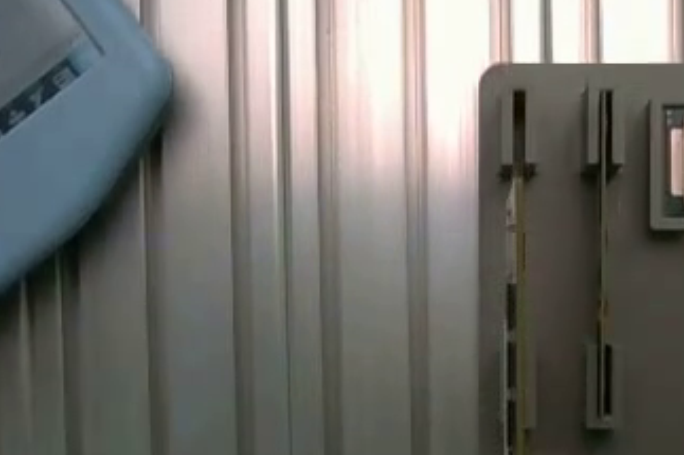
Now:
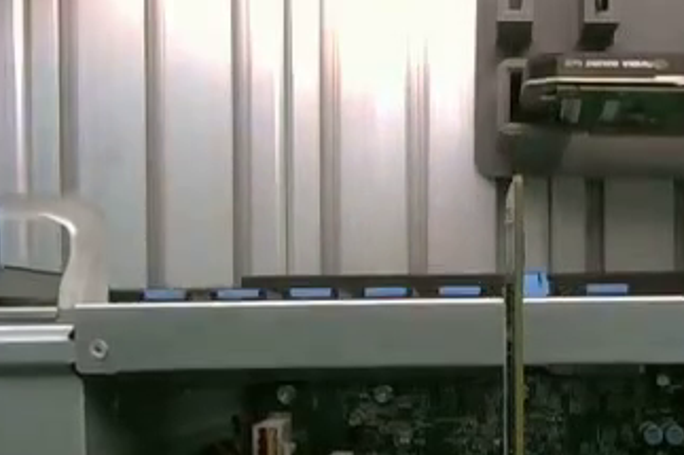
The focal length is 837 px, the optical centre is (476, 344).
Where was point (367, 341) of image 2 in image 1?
out of view
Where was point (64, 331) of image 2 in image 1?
out of view
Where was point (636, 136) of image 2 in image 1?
out of view
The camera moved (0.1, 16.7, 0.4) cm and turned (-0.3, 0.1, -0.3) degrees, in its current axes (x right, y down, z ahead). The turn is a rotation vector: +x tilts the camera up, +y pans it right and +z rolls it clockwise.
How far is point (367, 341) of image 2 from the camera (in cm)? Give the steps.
Match in image 1: out of view, so can't triangulate
Estimated depth ≈ 20.8 cm
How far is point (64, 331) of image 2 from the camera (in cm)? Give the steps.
Match in image 1: out of view, so can't triangulate
Estimated depth ≈ 21.1 cm
